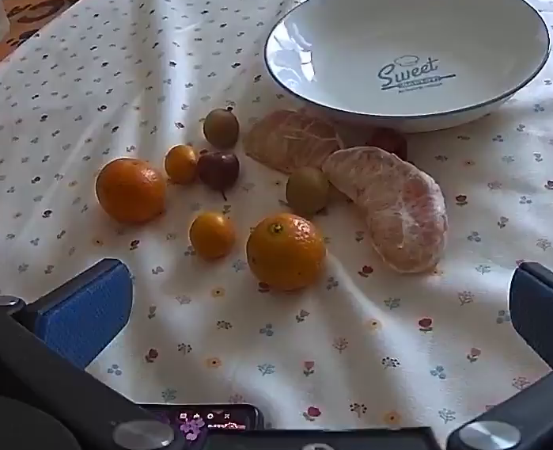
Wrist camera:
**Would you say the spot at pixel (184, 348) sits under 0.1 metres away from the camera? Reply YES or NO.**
NO

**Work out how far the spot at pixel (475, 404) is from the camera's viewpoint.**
0.243 metres

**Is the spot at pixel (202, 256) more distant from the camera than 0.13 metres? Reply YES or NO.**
YES

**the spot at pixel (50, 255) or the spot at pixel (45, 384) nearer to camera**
The spot at pixel (45, 384)

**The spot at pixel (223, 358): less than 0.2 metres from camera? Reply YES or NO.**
NO

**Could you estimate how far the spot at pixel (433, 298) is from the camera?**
0.288 metres

